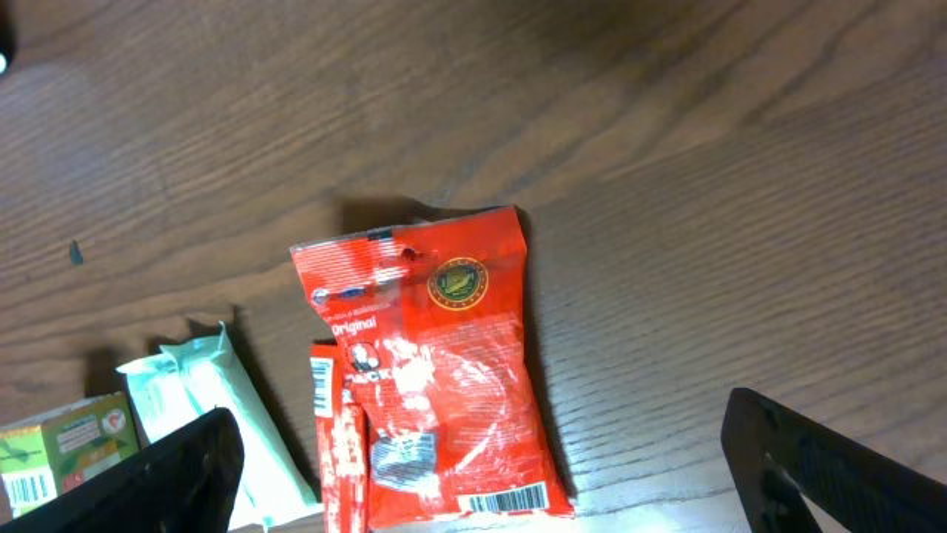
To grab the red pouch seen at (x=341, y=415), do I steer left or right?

Going by the photo, left.

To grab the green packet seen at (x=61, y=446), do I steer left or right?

Going by the photo, left.

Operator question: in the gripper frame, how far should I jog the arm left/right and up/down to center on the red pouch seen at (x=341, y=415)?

The in-plane displacement from the gripper axis to the red pouch seen at (x=341, y=415) amounts to 2.9 in to the left and 4.7 in down.

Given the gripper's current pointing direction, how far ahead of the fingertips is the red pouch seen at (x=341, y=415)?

That'd be 5.4 in.

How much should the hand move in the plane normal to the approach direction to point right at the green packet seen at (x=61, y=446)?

Shift 9.2 in to the left and 5.4 in down.

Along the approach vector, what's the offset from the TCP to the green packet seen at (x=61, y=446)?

Close to 5.2 in.

